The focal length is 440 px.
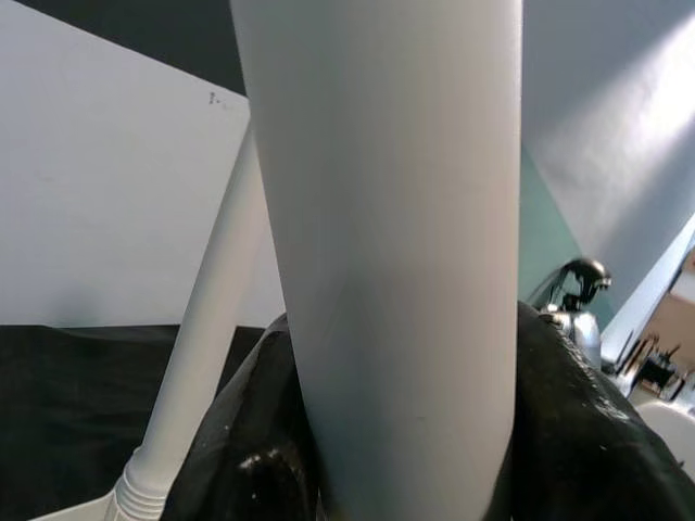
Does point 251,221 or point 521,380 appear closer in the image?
point 521,380

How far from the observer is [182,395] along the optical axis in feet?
0.89

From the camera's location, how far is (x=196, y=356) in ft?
0.88

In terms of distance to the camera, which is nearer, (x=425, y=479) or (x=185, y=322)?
(x=425, y=479)

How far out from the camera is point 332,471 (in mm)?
63

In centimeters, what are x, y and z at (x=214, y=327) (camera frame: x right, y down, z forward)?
(-8.3, 4.0, 26.8)

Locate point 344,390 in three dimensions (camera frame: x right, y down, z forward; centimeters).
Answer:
(-0.1, 1.7, 5.8)

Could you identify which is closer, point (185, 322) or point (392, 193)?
point (392, 193)

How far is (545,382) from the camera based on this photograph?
6.0 cm

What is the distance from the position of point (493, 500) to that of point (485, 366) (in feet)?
0.07

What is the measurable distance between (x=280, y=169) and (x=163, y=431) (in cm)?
27.1

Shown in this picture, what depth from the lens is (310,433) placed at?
0.209 feet

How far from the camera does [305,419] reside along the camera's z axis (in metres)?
0.06

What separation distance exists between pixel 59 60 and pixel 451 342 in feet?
1.70

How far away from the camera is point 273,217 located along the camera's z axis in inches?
2.42

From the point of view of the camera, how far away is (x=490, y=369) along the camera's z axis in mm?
58

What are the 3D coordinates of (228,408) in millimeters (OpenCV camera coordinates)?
(-17, 21, 61)

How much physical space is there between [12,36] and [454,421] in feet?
1.71

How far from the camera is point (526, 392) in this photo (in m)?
0.06

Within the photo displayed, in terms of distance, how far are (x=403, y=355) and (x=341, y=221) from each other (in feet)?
0.06
